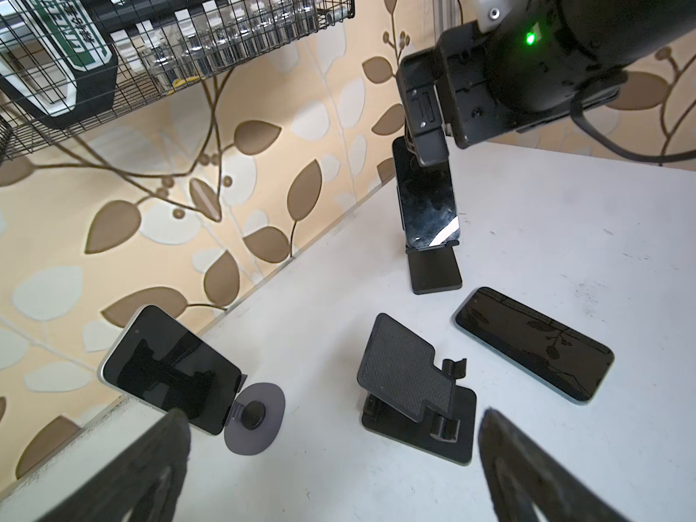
### How far does the spot at x=497, y=495 lie from the point of view of this shot in cm? A rough figure will do.
8 centimetres.

### How far does the spot at x=421, y=385 lie from the point of view of this shot in cm? A rough figure will do.
27 centimetres.

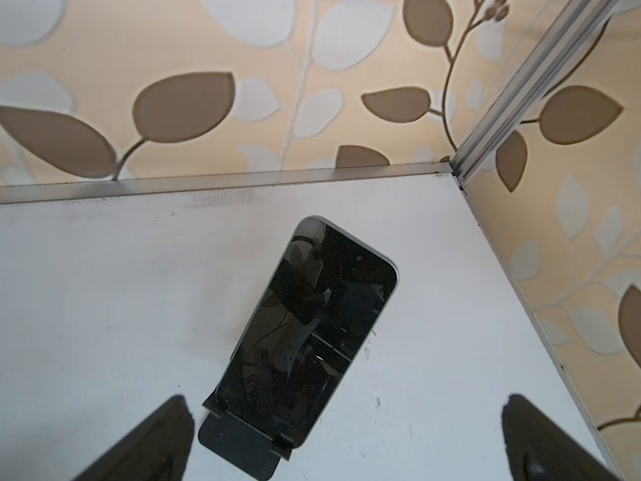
### How far does the spot at x=133, y=349 lie from the point of view of this shot in cm? A rough figure will do.
30 centimetres.

### How far does the spot at x=313, y=275 lie from the point of view of this shot in cm? A rough figure will do.
20 centimetres.

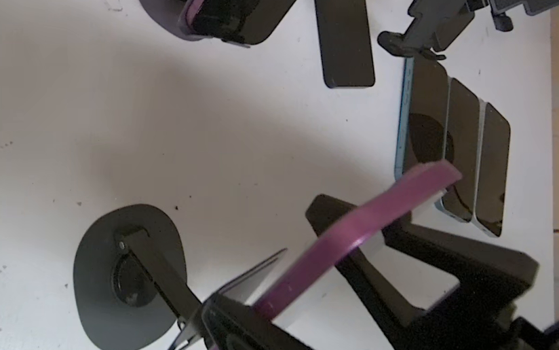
### How far does the spot at x=81, y=223 lie from the point of view of this shot in cm? A rough figure will do.
25 centimetres.

### How far does the spot at x=77, y=149 lie from the point of view of this shot in cm? A rough figure will do.
25 centimetres.

